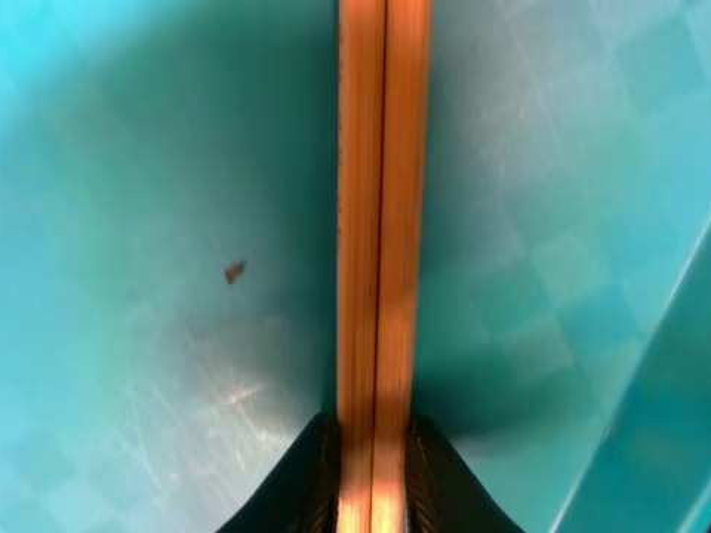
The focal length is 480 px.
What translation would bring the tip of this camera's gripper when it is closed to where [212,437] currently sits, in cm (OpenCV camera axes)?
(-3.2, 0.0, 0.3)

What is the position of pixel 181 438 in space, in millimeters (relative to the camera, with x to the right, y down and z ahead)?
(-35, 35, 98)

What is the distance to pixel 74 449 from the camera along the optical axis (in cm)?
10.1

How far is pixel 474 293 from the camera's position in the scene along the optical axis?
0.09m

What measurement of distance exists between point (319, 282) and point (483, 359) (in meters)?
0.03

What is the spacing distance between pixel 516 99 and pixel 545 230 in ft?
0.07

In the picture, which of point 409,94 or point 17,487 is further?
point 17,487

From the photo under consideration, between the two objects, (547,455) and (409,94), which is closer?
(409,94)

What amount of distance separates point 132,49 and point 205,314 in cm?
4.7

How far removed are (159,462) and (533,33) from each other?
107 millimetres

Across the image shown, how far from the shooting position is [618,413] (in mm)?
92

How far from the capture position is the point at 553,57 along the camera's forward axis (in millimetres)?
75

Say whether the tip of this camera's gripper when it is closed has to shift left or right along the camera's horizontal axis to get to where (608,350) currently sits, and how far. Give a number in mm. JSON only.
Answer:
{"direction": "right", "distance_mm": 44}

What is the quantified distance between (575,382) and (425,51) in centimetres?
6.6

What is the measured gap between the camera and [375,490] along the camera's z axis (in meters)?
0.09

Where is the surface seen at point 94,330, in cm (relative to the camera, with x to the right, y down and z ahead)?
(-5.0, 1.2, 9.3)

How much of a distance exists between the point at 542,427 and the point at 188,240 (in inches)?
3.00

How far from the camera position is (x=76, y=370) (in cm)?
9.6

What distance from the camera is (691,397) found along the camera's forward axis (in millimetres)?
84

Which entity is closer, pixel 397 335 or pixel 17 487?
pixel 397 335

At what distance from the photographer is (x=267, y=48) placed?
7.7cm

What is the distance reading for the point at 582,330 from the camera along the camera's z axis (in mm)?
87

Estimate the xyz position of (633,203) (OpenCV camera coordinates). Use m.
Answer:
(0.048, -0.011, 0.081)

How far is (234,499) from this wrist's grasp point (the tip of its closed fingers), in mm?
33
